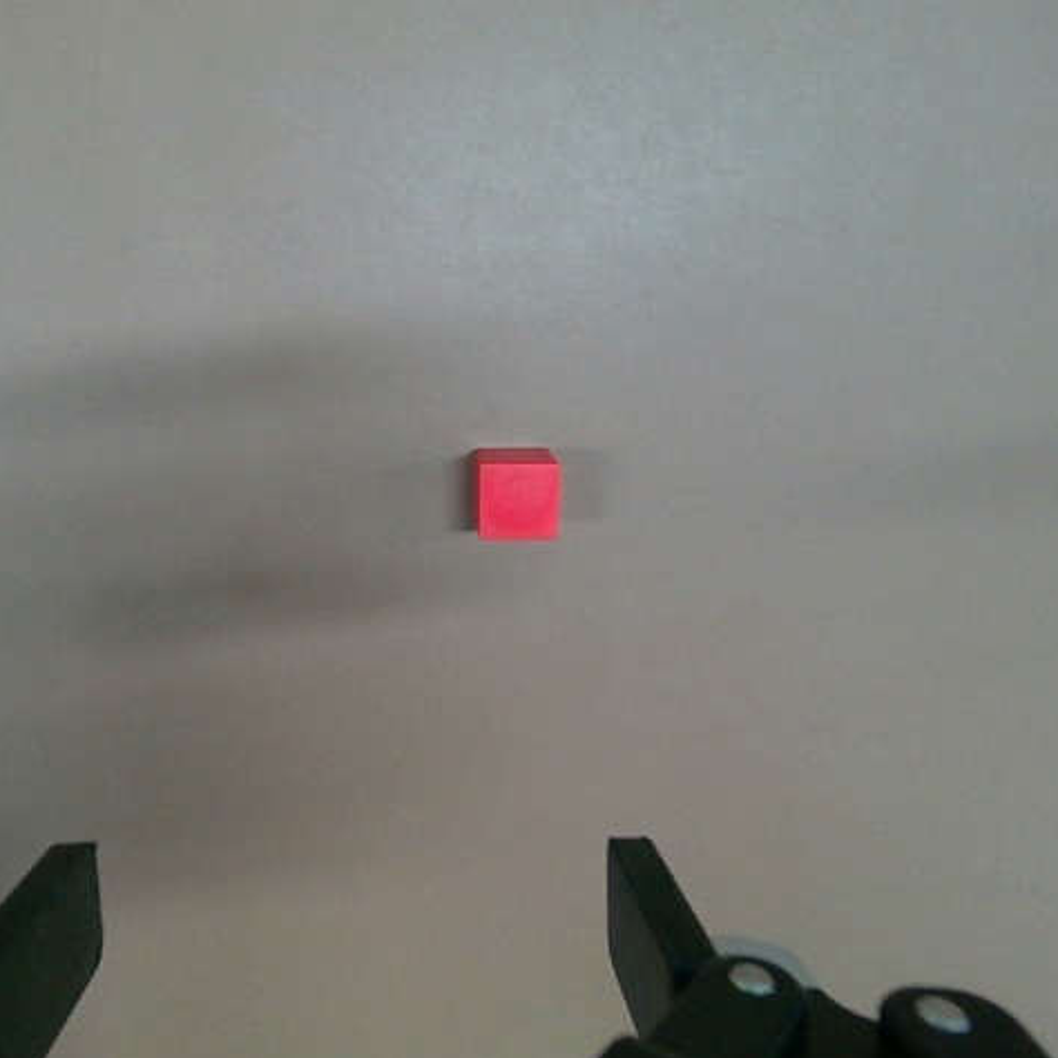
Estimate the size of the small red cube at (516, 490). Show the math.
Physical size ≈ 4.1 cm
Edges: (516, 449), (516, 539)
Apparent size = 539 - 449 = 90 px
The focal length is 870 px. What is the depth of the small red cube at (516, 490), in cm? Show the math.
Depth = focal length * physical size / apparent size = 870 * 4.1 / 90 = 39.6 cm
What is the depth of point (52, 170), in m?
0.375
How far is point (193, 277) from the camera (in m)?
0.389
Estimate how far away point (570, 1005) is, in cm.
51.1
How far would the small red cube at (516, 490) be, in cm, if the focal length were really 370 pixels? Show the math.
Depth = focal length * physical size / apparent size = 370 * 4.1 / 90 = 16.9 cm
